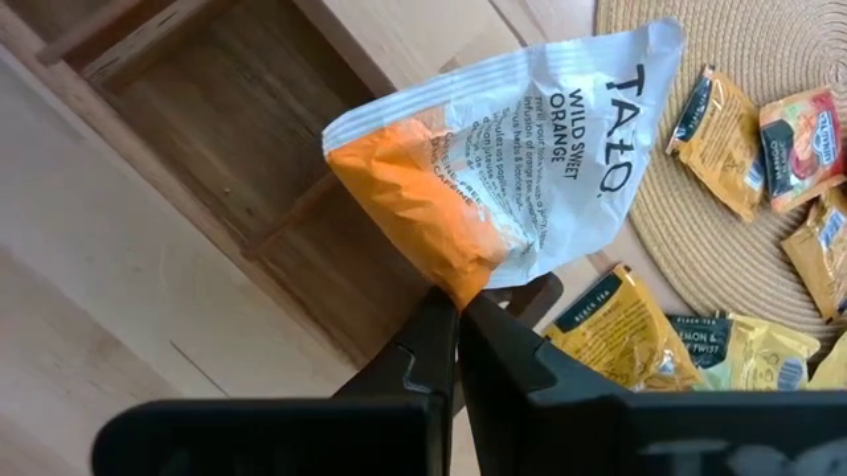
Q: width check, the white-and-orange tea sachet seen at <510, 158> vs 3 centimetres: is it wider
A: yep
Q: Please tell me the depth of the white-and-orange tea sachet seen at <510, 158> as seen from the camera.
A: It's 9.4 centimetres away.
